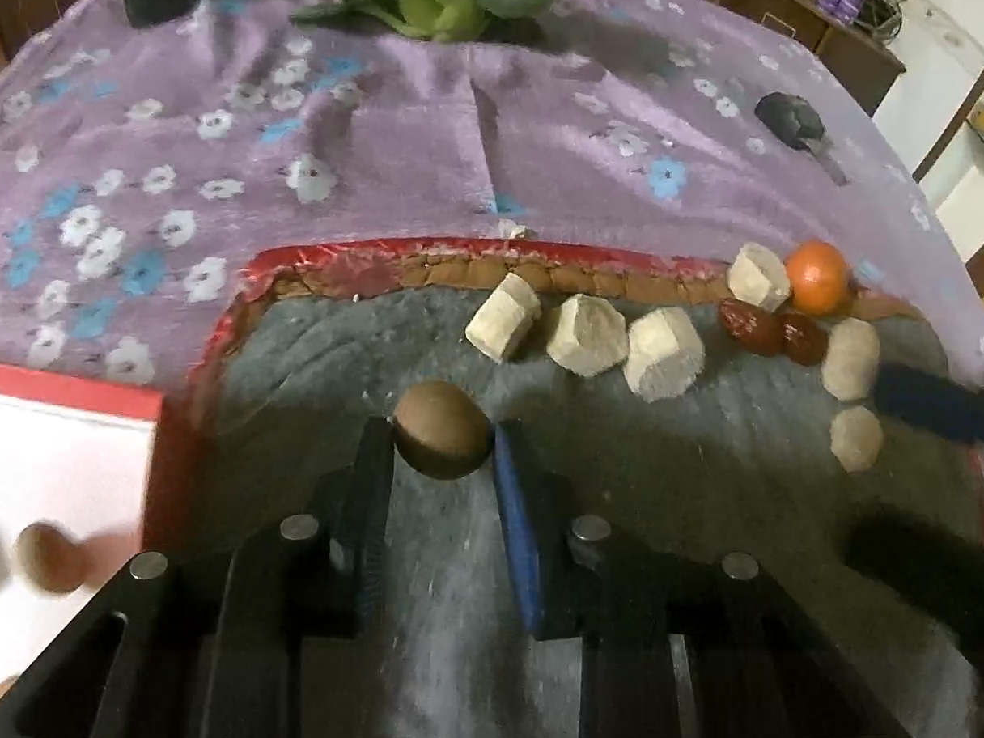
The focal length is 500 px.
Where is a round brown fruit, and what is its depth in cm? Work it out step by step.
Position in the image: (442, 440)
Edges: (405, 389), (473, 471)
Apparent size = √((473 - 405)² + (471 - 389)²) = 107 px
Actual size ≈ 2.6 cm
Distance = focal length × actual size / apparent size = 500 × 2.6 / 107 = 12.1 cm
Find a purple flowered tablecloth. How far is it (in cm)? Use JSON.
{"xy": [284, 129], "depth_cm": 22.5}
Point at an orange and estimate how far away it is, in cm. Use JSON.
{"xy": [816, 276], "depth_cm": 16.9}
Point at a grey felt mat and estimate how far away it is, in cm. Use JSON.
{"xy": [729, 477], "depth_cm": 14.9}
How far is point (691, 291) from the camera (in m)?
0.19
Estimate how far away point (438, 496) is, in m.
0.14
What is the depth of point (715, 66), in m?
0.35
